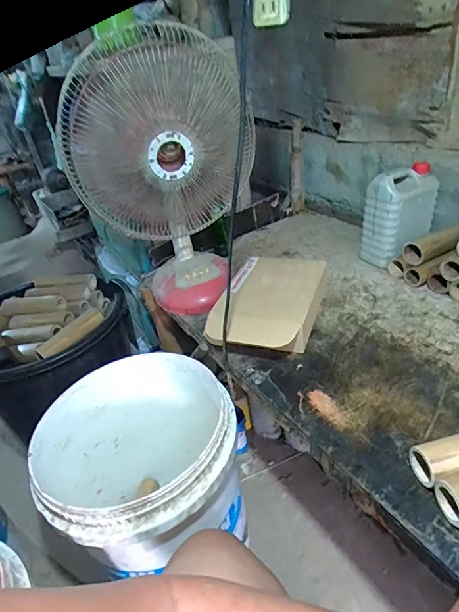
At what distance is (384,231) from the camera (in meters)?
1.021

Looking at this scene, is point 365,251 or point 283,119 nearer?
point 365,251

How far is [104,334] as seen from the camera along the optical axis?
1.065 metres

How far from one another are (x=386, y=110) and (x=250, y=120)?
1.669 ft

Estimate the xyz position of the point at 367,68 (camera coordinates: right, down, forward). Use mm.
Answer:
(376, -647, 1105)

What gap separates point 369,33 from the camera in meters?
1.026

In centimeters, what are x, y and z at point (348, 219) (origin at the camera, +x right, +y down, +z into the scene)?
(41.1, -29.8, 139.3)

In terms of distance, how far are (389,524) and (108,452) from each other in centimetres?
72.1

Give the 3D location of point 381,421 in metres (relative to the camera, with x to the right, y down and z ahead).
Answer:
(0.251, 0.190, 0.666)

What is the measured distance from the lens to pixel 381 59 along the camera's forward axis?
1045 mm

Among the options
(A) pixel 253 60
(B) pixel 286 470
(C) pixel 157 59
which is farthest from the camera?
(A) pixel 253 60

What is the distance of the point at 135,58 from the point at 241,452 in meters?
1.080

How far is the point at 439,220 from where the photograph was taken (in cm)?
106.6

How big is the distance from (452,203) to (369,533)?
86.2cm

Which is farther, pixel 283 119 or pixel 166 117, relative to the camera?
pixel 283 119

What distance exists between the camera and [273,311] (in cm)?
86.4

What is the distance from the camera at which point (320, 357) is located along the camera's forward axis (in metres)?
0.817

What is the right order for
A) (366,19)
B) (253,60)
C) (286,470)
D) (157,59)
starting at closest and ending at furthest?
(157,59) < (366,19) < (286,470) < (253,60)

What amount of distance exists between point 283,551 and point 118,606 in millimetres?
872

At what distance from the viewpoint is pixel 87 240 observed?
258.2 cm

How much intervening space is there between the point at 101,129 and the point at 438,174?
803mm

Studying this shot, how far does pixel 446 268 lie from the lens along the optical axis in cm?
90.2

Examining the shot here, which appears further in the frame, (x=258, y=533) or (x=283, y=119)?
(x=283, y=119)
